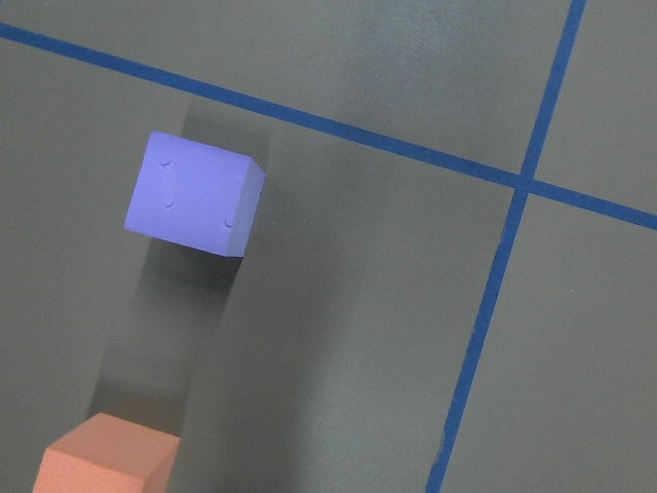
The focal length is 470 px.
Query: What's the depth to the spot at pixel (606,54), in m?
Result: 0.333m.
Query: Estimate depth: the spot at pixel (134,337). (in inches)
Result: 13.1in.
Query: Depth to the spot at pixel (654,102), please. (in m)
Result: 0.332m.
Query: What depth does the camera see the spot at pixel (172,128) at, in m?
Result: 0.337m.
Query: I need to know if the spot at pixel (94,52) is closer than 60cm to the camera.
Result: Yes.
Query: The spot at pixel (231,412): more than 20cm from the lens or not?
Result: Yes.
